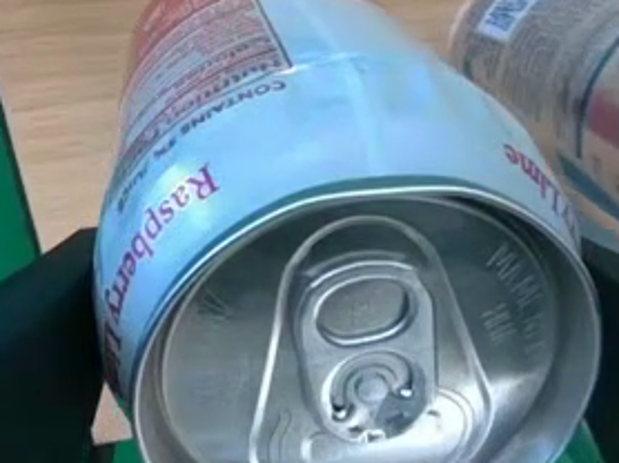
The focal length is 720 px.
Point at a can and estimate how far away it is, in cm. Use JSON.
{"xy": [346, 306], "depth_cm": 8.6}
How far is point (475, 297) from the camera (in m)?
0.09
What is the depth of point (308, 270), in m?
0.08
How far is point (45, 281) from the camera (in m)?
0.09
